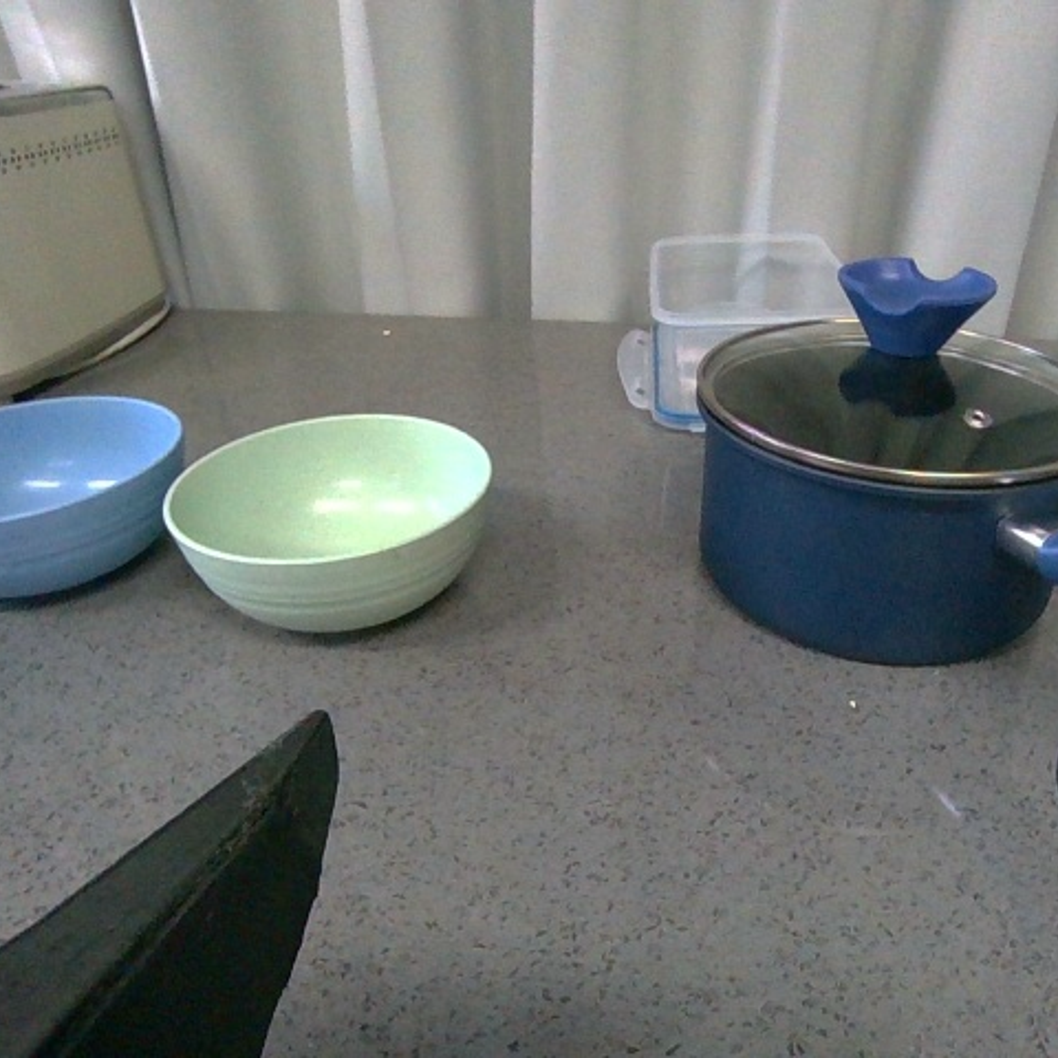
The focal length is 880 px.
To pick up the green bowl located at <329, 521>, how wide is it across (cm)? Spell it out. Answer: Twelve centimetres
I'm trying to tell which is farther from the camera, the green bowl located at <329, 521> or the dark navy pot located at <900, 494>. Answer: The green bowl
